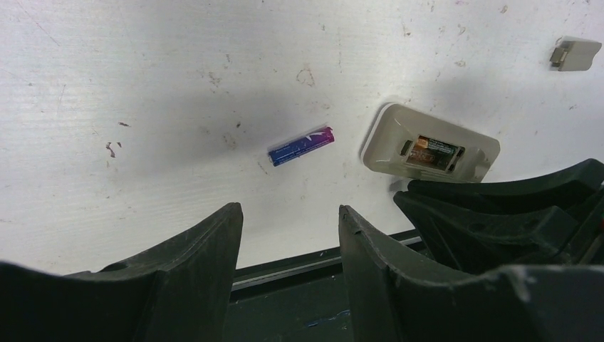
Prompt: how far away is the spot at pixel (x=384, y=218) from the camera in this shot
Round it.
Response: 28 cm.

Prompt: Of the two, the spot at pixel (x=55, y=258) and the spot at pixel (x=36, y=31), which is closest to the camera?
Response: The spot at pixel (x=36, y=31).

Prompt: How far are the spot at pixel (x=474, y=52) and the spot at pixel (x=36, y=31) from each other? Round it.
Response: 26 cm.

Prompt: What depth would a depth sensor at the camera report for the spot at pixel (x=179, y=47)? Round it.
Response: 15 cm.

